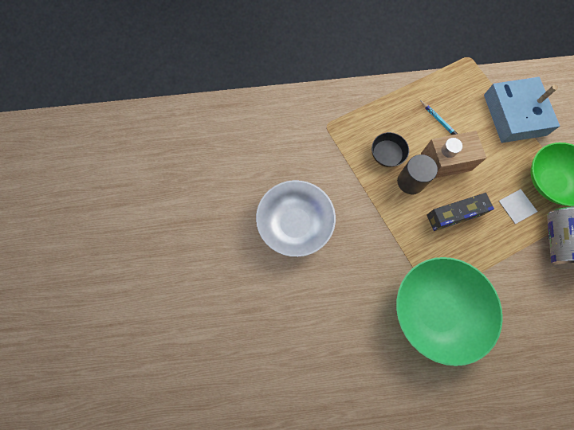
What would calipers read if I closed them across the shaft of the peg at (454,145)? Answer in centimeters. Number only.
3.2
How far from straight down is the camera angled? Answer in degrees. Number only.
17
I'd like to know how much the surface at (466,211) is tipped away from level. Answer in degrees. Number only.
0
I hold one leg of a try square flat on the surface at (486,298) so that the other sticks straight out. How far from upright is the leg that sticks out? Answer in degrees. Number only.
56
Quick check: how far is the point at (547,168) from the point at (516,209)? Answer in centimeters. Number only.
12.3
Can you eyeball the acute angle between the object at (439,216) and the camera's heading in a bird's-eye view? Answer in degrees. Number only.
72
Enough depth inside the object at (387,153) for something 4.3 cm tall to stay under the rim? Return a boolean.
False
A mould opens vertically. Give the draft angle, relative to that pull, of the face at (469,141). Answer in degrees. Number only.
90
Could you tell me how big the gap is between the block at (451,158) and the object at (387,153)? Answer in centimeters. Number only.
3.4
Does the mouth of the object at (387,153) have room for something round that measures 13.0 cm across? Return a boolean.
False
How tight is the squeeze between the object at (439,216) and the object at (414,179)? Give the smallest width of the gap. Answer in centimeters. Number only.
4.9
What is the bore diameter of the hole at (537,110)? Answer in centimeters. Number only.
2.1
